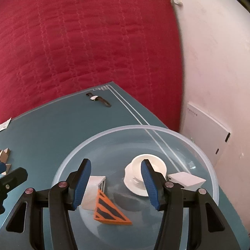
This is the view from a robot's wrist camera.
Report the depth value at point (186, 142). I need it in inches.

6.8

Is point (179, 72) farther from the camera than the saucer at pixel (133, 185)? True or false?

true

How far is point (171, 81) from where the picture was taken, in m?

0.712

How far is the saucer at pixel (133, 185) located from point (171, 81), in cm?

74.0

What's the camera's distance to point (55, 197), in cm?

5.6

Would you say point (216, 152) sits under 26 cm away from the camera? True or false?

false

